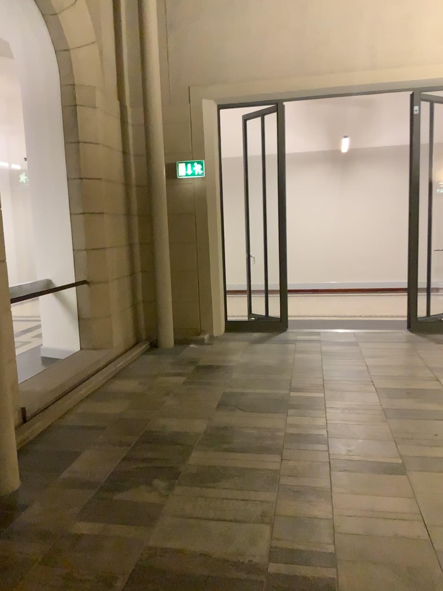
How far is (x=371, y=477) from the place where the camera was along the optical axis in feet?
9.51

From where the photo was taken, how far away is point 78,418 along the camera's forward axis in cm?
395

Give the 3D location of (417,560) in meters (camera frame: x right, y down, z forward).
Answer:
(0.88, 1.22, 2.20)

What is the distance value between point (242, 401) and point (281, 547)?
191cm

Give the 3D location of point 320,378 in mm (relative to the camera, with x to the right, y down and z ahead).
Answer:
(957, 856, 4699)

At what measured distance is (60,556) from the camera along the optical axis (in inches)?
90.8

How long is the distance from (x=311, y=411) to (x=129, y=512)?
1.80 metres

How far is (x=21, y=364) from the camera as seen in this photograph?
411 centimetres

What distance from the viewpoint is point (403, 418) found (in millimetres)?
3729

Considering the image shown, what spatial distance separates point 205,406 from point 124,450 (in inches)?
37.4

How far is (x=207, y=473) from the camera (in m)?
3.02

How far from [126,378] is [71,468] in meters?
1.89

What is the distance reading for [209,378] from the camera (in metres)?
4.89

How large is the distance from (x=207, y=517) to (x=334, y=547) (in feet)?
2.15

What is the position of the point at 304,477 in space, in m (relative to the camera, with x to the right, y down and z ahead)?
(0.50, 1.12, 2.93)

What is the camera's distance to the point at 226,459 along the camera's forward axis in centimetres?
319

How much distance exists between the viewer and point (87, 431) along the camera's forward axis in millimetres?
3680
